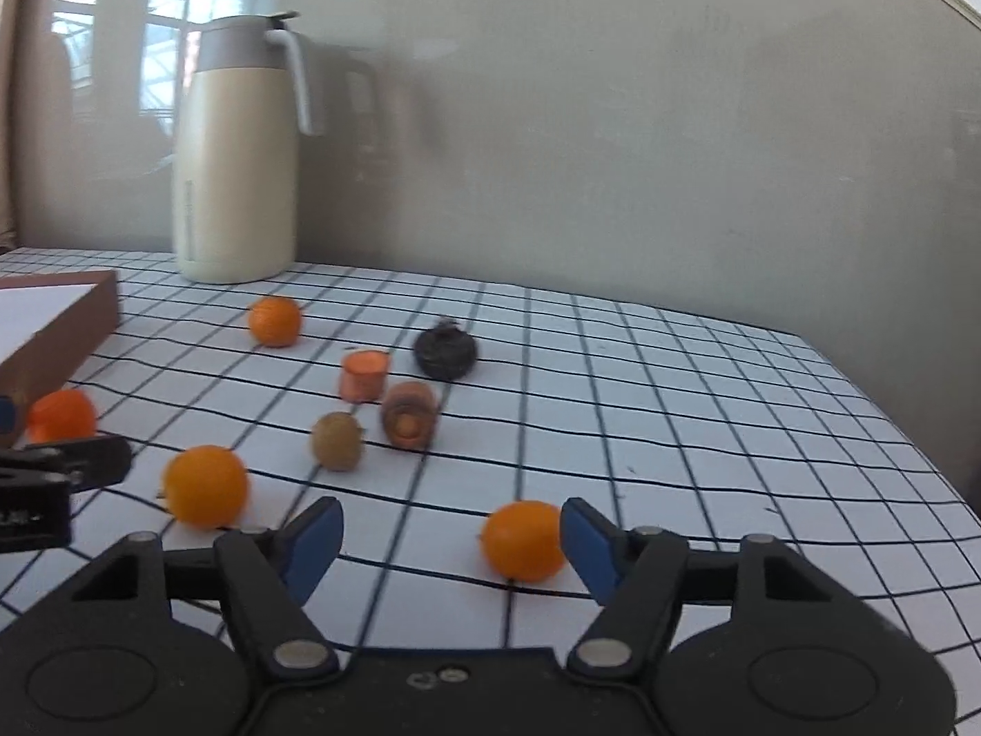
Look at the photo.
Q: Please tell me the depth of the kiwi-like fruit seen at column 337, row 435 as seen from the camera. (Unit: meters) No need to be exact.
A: The camera is 0.22 m from the kiwi-like fruit seen at column 337, row 435.
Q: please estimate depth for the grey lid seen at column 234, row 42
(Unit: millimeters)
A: It's about 373 mm away.
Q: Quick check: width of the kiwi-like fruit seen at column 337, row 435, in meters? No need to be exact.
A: Best guess: 0.02 m.
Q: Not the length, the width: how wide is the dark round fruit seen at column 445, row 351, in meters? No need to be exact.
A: I'd say 0.04 m.
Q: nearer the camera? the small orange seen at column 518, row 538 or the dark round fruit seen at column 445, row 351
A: The small orange is nearer.
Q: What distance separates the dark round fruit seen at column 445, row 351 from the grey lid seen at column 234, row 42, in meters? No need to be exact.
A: My estimate is 0.37 m.
